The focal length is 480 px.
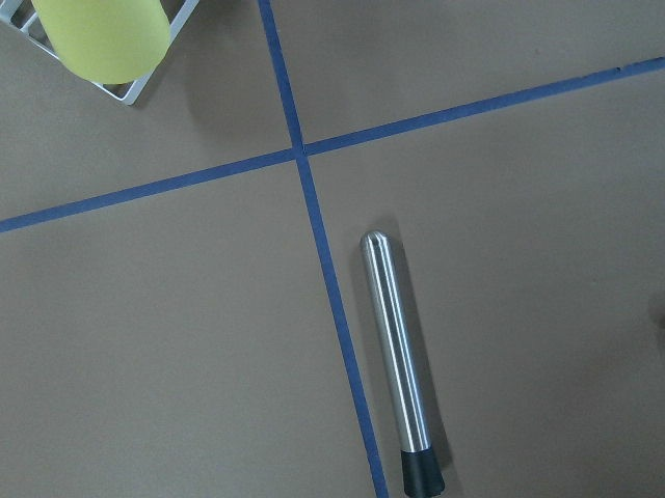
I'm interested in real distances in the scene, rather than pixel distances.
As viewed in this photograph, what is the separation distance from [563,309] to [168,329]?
0.323 meters

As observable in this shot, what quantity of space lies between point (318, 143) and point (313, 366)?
0.602 feet

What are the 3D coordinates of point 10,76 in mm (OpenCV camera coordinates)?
(-271, -148, 405)

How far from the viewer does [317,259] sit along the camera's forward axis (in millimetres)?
397

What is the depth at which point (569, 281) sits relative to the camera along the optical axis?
389mm

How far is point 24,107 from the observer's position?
1.327 ft

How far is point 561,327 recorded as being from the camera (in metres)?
0.390

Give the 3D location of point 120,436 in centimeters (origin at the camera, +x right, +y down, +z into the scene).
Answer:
(-17.8, 15.5, 40.4)

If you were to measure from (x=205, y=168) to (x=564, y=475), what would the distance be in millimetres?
386

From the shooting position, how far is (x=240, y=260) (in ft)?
1.309

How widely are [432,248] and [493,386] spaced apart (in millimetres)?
122

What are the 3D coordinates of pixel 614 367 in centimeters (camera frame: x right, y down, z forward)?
(22.7, 9.4, 38.8)

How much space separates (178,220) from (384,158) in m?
0.178

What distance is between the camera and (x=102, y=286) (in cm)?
40.3

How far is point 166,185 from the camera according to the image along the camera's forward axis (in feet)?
1.314

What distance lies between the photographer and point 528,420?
1.284ft

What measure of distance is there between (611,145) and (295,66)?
26.2 centimetres

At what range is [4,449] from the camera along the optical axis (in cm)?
40.8
